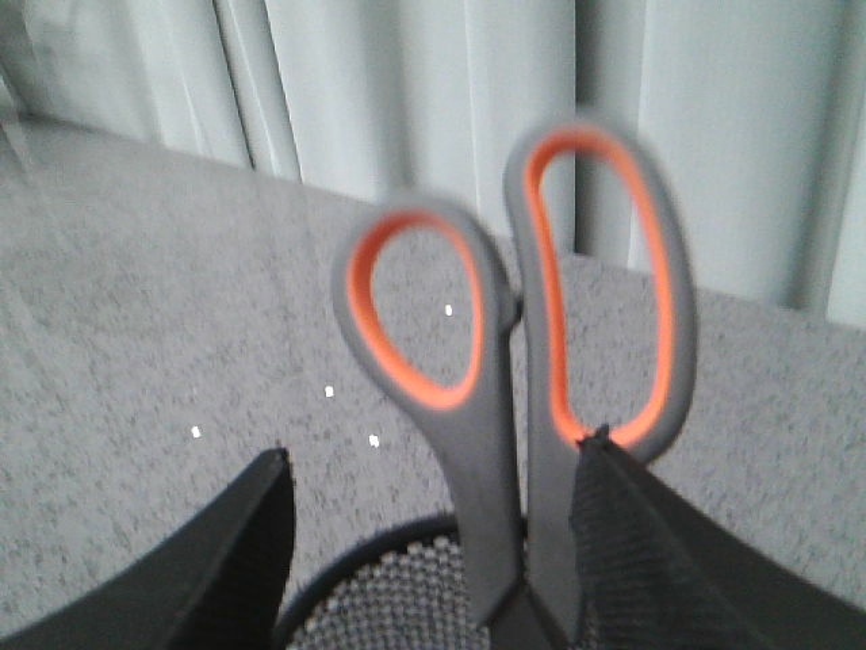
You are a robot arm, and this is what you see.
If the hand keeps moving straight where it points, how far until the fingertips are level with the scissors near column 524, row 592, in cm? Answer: 1.1cm
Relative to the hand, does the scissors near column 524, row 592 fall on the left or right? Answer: right
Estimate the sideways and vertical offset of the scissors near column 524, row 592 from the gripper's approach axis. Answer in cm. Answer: right 1.7cm / down 3.3cm
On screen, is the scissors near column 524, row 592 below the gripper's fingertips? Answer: yes
